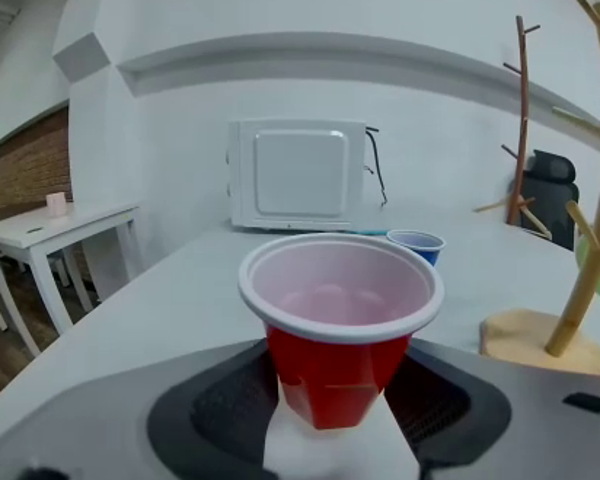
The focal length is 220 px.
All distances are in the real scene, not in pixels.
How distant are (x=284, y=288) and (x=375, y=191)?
39.23 inches

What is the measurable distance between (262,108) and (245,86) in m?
0.15

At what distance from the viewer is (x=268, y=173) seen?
0.46 meters

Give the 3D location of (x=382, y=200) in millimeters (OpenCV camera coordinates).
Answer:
(396, -195, 1003)

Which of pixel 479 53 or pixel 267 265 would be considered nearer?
pixel 267 265

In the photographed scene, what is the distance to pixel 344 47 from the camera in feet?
2.57

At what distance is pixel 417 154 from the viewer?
922mm

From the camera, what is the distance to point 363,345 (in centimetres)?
6.2

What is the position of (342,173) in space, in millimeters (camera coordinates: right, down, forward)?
(88, -139, 438)

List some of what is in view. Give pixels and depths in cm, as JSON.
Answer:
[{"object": "red cup", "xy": [335, 329], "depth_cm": 6.1}]

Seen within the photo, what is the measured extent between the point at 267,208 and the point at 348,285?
0.40 meters

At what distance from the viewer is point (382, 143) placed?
0.93 metres

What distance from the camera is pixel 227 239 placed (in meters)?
0.49

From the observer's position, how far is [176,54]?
0.82 metres

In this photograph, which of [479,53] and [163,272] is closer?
[163,272]

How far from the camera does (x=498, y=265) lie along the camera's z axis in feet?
1.05

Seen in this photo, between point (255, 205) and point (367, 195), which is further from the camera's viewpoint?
point (367, 195)

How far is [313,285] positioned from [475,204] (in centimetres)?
126.2
